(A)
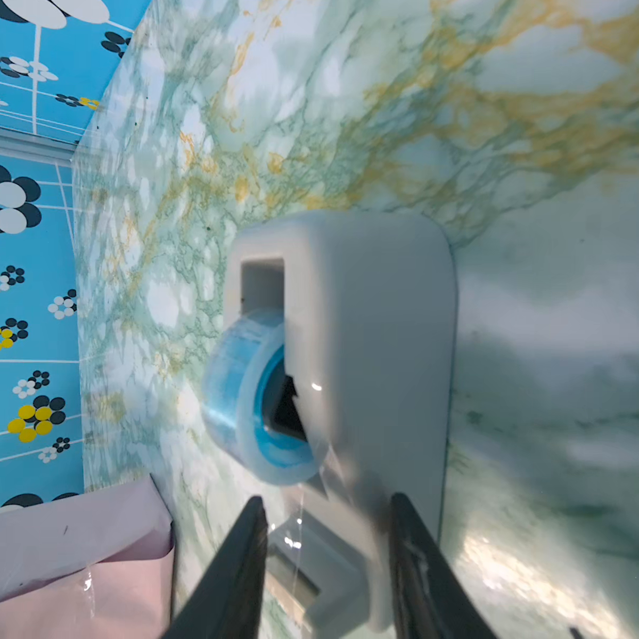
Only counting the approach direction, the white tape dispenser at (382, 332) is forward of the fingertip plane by 1.4 centimeters.
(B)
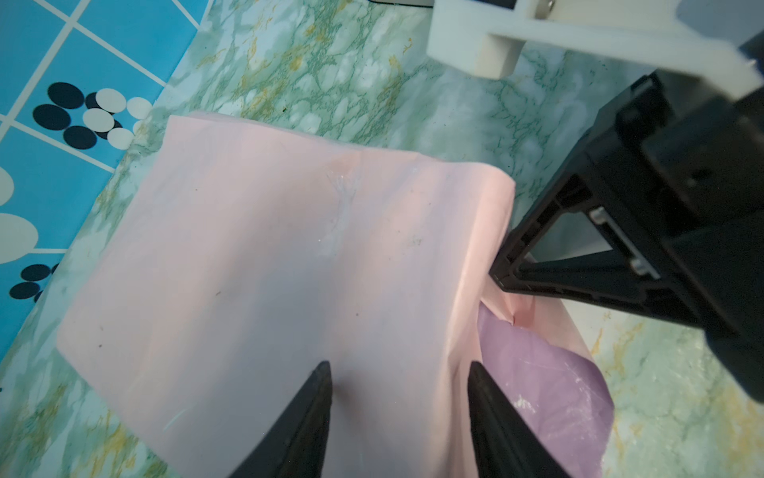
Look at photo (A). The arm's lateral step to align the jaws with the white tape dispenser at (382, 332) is 1.5 centimeters right.
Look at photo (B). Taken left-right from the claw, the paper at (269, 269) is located 5.4 centimeters left.
